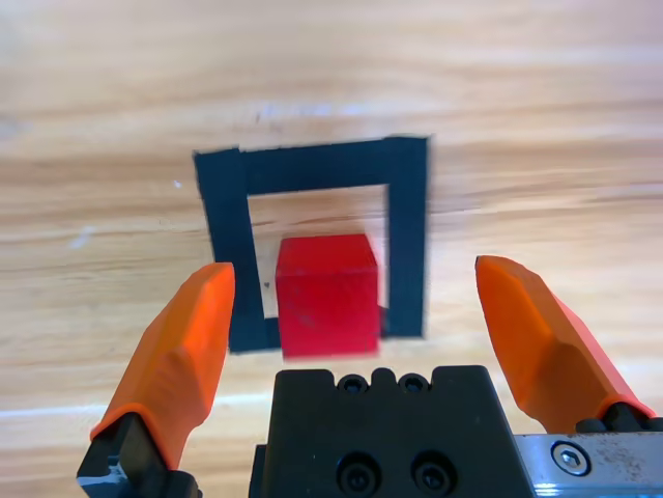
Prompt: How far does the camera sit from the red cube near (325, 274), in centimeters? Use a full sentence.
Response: In this image, the depth of the red cube near (325, 274) is roughly 15.3 cm.

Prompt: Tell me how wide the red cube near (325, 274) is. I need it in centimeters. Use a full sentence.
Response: For the red cube near (325, 274), the width is 3.8 cm.

